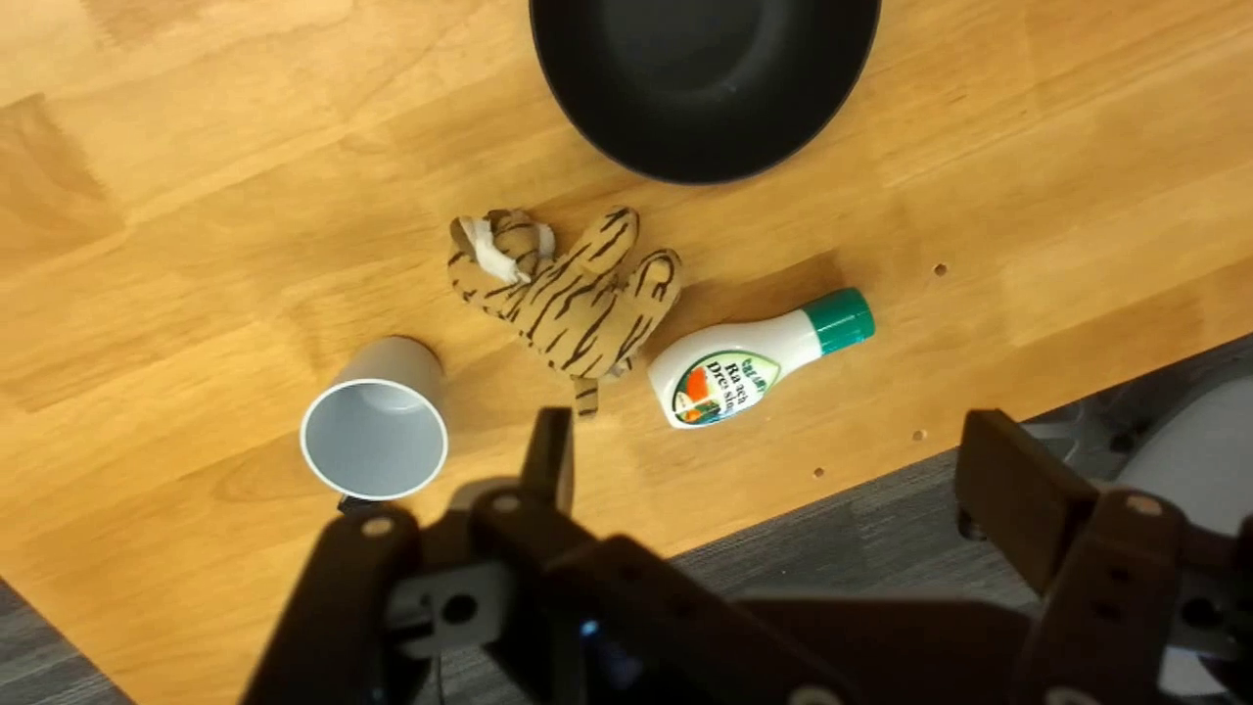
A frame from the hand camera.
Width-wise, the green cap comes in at 3.6 centimeters.
